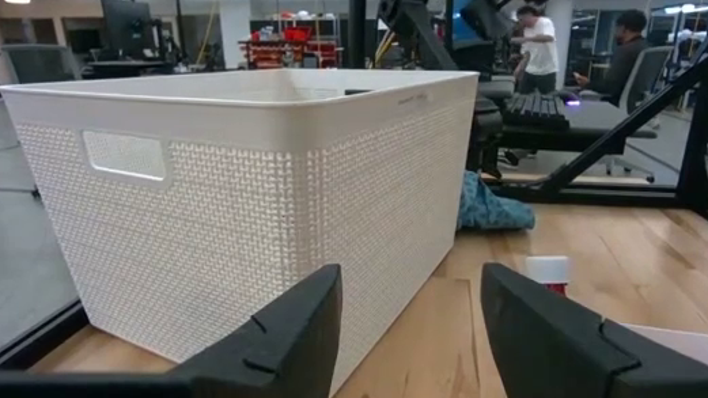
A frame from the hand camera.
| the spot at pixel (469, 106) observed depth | 0.484 metres |
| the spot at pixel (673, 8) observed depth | 4.396 metres |
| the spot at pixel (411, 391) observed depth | 0.330 metres |
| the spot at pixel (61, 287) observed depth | 2.156 metres |
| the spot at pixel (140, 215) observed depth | 0.307 metres |
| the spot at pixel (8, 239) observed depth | 2.723 metres |
